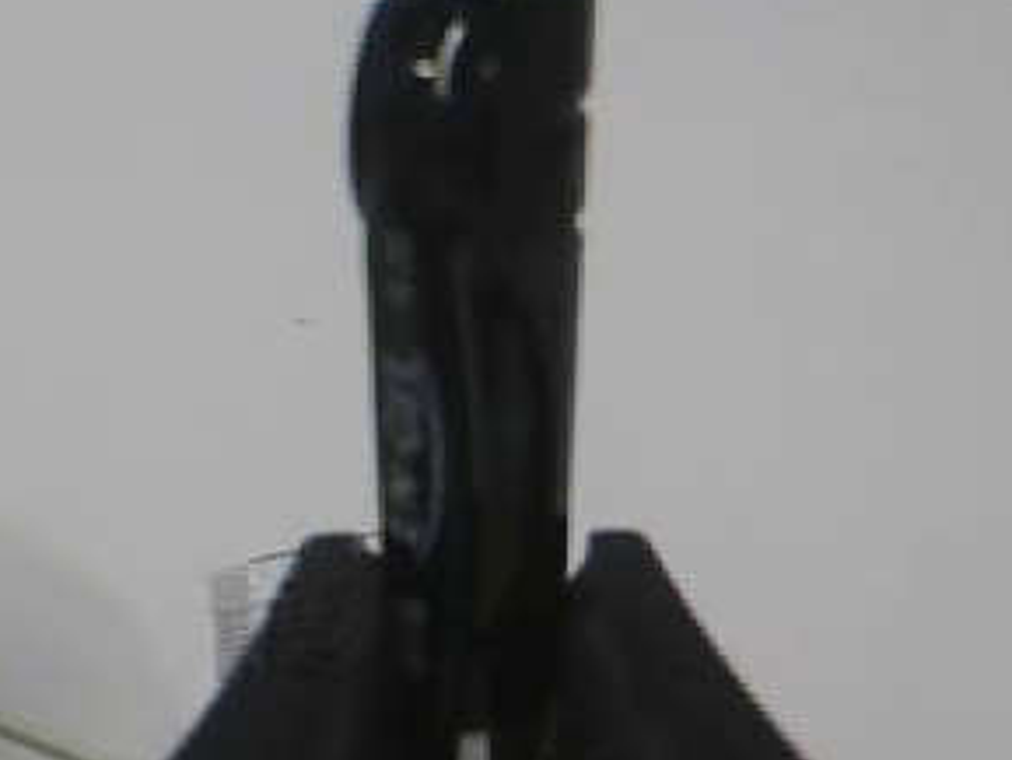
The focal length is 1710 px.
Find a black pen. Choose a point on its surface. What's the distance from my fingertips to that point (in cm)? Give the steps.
Where the fingertips would meet: at (461, 584), depth ≈ 12.1 cm
Black pen: at (467, 134), depth ≈ 9.2 cm
Forward = object depth − fingertip depth = 9.2 − 12.1 = -2.9 cm
Right of the fingertips ≈ 0.1 cm
Down from the fingertips ≈ -3.0 cm
Straight-line distance = √(forward² + right² + down²) = √((-2.9)² + 0.1² + (-3.0)²) = 4.2 cm
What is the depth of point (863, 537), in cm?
43.0
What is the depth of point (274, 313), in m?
0.509
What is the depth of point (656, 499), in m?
0.439
